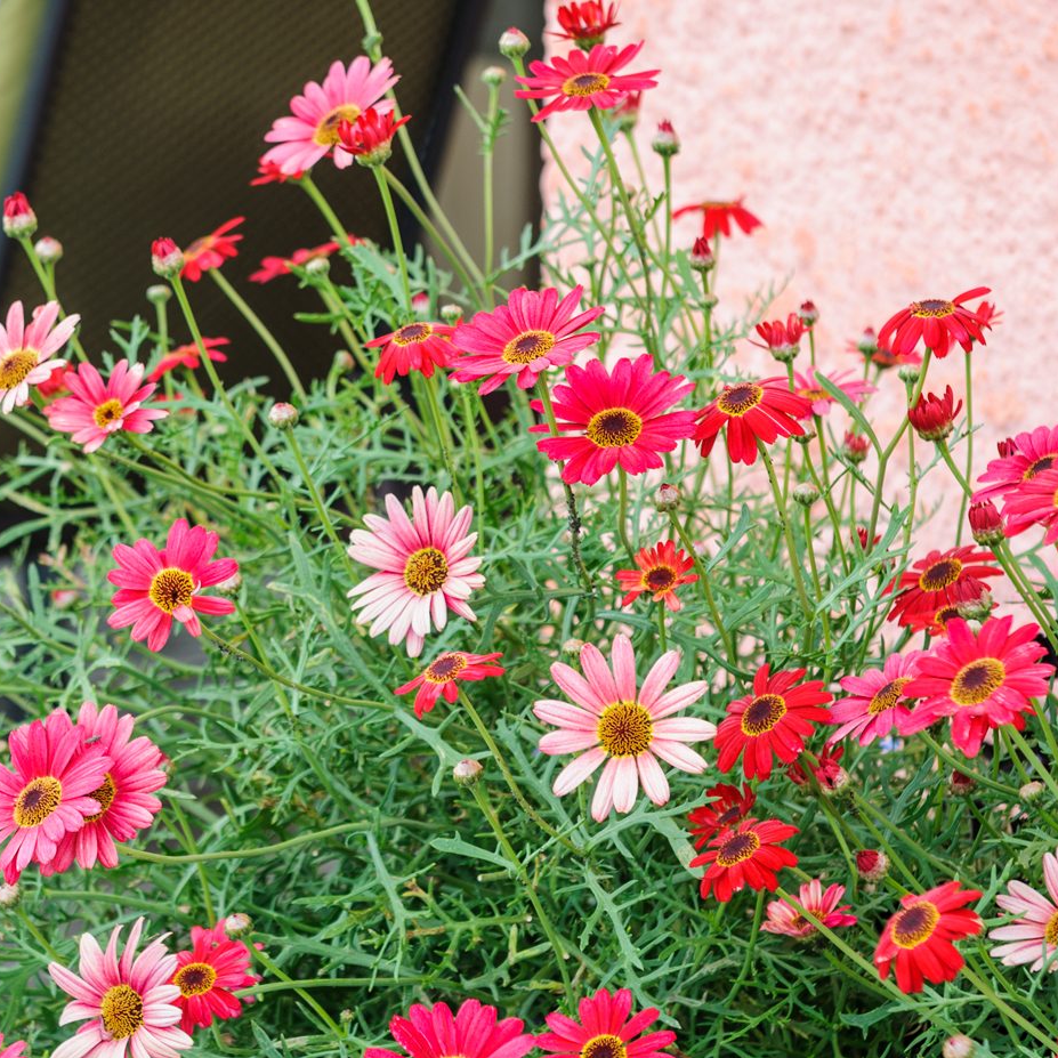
gripper aperture needed for the pale pink daisy flower at 621,727 in centimeters? Answer in JSON.

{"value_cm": 5.3}

Let me know the depth of the pale pink daisy flower at 621,727. [centimeters] Answer in JSON.

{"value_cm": 101.4}

